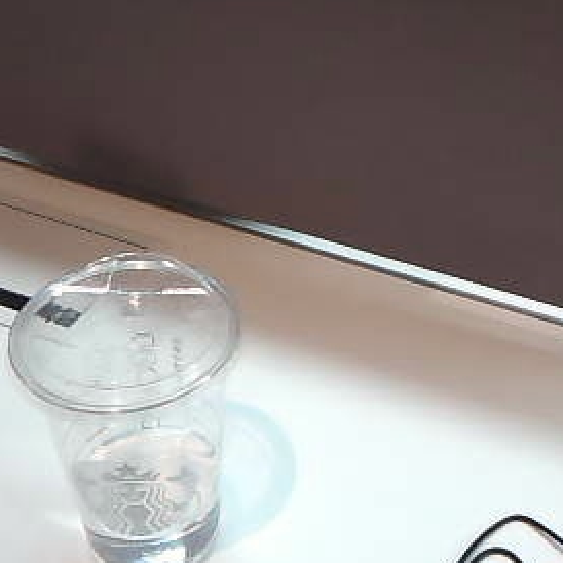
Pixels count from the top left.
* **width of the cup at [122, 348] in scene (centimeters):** 7.7
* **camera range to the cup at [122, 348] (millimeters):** 387
